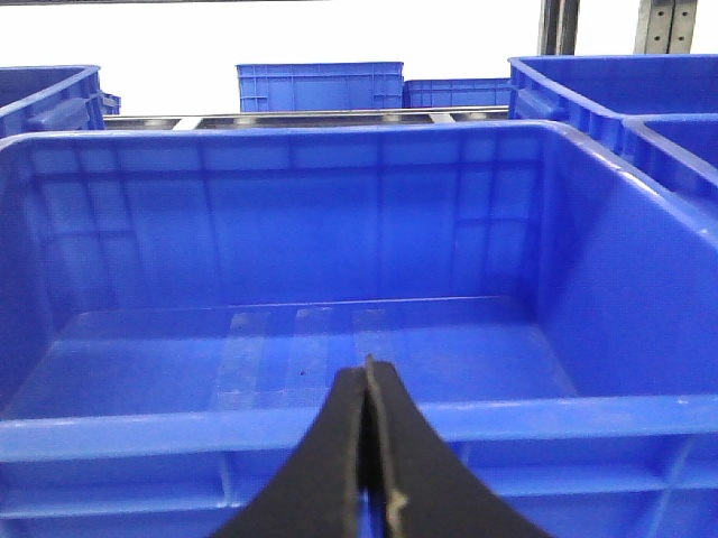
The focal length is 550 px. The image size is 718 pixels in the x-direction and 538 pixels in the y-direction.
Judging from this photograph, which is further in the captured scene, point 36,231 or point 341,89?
point 341,89

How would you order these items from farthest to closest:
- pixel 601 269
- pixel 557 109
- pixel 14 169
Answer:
pixel 557 109
pixel 14 169
pixel 601 269

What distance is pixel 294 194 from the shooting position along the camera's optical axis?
1.414ft

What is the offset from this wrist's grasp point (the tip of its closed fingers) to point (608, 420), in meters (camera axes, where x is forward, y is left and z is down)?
(0.038, -0.068, 0.014)

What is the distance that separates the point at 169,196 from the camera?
0.430 m

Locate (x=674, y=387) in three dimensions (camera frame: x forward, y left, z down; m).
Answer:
(0.270, -0.152, 0.063)

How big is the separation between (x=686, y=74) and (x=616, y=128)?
33.9 centimetres

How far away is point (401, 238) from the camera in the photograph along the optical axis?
1.478ft

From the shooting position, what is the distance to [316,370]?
402 mm

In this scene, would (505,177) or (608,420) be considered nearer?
(608,420)

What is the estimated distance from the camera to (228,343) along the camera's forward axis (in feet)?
1.421

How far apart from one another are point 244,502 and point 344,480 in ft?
0.389

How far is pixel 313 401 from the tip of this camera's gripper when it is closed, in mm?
267

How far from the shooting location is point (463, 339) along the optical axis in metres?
0.429

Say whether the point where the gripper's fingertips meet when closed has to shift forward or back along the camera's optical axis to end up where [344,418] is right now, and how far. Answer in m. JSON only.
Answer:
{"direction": "back", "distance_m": 0.027}

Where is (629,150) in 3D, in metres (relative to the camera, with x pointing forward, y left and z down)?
(0.405, -0.195, -0.078)

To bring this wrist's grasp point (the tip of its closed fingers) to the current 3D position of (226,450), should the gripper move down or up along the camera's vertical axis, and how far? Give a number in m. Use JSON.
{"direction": "down", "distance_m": 0.022}

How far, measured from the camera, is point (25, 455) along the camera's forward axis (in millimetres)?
151

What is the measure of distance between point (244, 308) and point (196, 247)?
6.6 cm

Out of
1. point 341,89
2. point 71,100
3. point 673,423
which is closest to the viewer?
point 673,423

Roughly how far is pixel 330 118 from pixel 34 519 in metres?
0.838

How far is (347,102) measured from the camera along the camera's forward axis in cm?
119.1

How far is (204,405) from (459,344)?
19.1 centimetres

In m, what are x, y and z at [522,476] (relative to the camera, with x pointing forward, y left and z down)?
(0.177, -0.051, 0.070)

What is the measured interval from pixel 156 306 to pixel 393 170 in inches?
9.24

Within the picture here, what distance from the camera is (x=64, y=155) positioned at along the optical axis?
0.415 metres

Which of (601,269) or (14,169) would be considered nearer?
(601,269)
